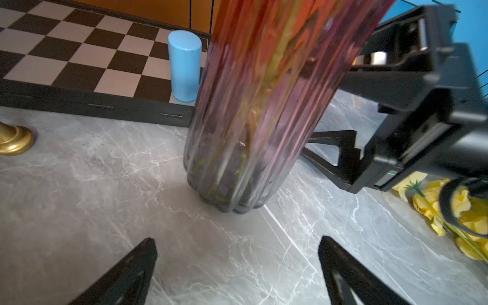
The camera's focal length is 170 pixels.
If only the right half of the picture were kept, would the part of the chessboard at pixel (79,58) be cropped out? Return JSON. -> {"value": "yes"}
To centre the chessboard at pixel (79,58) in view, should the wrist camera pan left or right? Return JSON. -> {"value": "left"}
